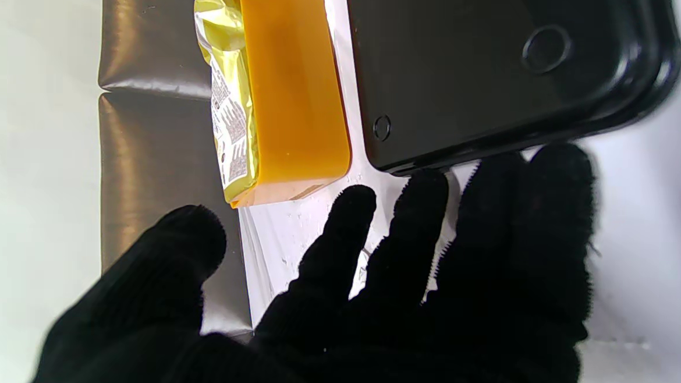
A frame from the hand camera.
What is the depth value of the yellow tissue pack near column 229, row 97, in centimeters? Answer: 19.6 cm, roughly.
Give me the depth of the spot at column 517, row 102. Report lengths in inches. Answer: The depth is 3.6 in.
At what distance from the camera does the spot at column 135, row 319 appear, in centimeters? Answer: Estimated at 6.2 cm.
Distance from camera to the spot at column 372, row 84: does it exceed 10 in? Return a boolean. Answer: false
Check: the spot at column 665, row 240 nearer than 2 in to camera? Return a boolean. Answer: false
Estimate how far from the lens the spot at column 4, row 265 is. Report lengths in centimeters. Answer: It's roughly 37.3 cm from the lens.
